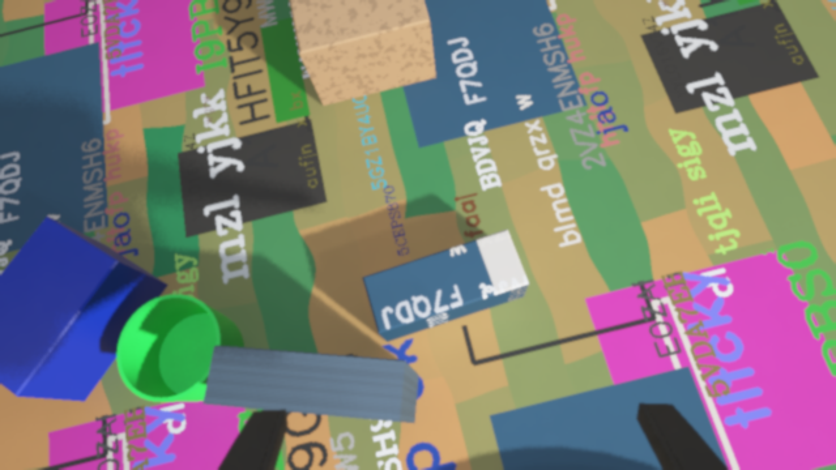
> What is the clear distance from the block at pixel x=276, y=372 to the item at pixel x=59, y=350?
2.4 in
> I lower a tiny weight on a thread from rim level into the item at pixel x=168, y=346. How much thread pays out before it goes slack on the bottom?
1.1 in
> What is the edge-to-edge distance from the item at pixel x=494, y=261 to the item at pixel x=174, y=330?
2.4 in
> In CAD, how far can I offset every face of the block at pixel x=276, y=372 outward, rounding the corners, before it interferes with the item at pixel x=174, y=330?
0.3 in
